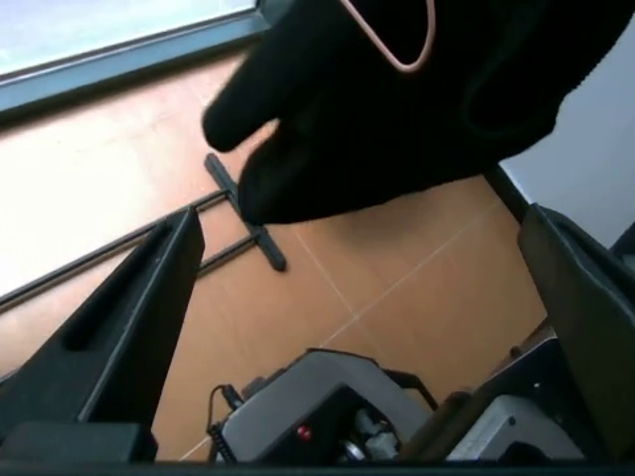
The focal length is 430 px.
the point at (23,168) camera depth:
1.18 meters
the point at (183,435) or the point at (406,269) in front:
The point at (183,435)
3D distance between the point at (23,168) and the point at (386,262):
1.08 meters
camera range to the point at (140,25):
1.37 meters
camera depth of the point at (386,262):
1.42 meters
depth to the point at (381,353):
1.30 meters
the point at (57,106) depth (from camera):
1.26 meters
